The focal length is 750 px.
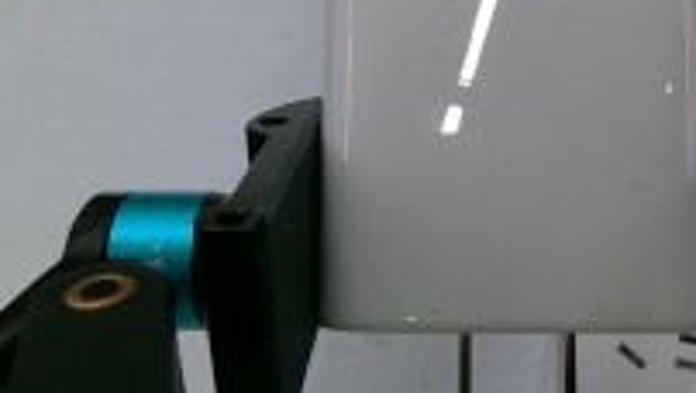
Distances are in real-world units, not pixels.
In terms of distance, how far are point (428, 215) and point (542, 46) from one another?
22 mm

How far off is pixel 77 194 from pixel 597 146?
0.25 metres

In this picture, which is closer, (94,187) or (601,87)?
(601,87)

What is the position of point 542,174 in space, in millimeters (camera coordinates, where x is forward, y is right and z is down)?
(76, 20, -2)

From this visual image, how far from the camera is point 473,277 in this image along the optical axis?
0.08 m

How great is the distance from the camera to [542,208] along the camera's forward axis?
76 millimetres

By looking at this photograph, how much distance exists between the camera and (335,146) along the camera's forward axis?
8.1cm

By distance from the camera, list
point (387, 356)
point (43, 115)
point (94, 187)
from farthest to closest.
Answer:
point (43, 115), point (94, 187), point (387, 356)

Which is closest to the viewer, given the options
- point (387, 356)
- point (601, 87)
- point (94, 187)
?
point (601, 87)

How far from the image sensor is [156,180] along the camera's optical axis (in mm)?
284

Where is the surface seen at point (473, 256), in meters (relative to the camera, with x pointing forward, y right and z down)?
(0.077, 0.013, 0.006)

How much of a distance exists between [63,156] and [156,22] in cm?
6.3

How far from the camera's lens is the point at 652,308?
76 mm

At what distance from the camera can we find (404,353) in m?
0.23

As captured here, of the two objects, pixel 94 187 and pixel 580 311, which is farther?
pixel 94 187

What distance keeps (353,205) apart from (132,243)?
0.02m

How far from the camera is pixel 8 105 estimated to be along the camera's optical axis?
0.32 meters

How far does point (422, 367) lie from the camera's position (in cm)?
22.8

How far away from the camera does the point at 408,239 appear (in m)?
0.08

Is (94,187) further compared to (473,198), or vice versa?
(94,187)

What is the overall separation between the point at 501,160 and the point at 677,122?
0.063 feet

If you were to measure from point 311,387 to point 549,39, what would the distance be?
18.2cm

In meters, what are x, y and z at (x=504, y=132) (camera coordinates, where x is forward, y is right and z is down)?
(0.077, 0.017, -0.007)
